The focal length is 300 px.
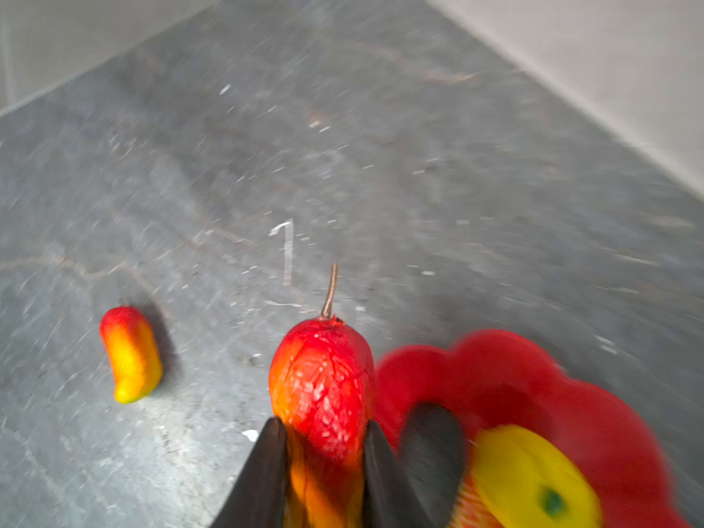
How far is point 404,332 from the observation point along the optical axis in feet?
0.944

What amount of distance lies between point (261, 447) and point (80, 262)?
13.54 inches

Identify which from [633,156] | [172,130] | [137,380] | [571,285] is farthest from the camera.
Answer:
[633,156]

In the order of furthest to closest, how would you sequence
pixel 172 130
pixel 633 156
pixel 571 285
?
pixel 633 156 > pixel 172 130 > pixel 571 285

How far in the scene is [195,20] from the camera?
41.0cm

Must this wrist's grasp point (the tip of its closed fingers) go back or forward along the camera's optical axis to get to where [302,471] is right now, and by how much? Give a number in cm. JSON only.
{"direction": "back", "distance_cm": 2.4}

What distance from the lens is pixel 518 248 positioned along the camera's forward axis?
1.070 feet

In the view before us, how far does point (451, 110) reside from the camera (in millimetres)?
381

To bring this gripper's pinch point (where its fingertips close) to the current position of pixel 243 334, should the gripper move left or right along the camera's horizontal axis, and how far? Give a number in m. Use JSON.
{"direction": "left", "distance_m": 0.095}

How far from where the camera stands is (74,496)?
8.88 inches

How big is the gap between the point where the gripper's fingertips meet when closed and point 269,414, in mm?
189

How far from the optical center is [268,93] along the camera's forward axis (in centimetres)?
37.1

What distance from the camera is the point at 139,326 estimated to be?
0.250 meters

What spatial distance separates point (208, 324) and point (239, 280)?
0.048m

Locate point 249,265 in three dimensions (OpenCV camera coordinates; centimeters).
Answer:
(-10.6, 0.1, 29.7)

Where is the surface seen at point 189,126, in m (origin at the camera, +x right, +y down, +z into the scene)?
(-0.200, -0.158, 0.348)

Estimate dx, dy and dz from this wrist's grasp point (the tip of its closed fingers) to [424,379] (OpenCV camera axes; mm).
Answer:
(64, 36, 145)

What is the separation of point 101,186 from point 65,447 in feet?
0.810

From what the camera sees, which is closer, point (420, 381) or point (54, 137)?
point (420, 381)

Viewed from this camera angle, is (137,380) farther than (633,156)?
No

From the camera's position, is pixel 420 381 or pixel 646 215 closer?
pixel 420 381

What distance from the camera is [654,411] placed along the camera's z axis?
0.286 m

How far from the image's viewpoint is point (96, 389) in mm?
251

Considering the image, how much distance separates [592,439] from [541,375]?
56mm

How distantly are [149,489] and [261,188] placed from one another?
10.88 inches

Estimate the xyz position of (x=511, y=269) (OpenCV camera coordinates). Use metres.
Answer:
(0.162, 0.006, 0.318)

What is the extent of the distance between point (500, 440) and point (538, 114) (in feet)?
1.183
